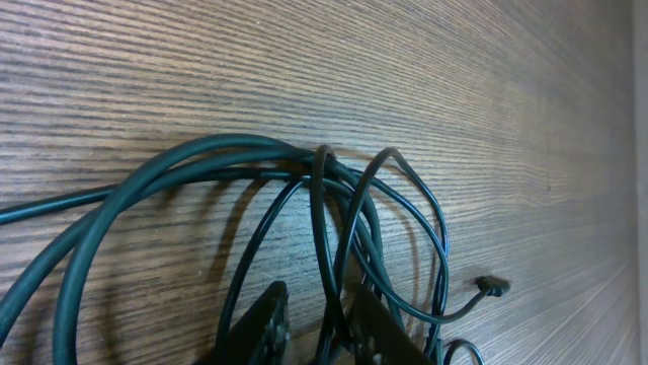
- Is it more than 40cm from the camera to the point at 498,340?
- No
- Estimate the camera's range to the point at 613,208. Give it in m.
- 0.472m
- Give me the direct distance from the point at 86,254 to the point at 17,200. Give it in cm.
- 2.0cm
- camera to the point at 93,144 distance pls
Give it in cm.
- 8.5cm
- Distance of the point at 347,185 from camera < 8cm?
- No
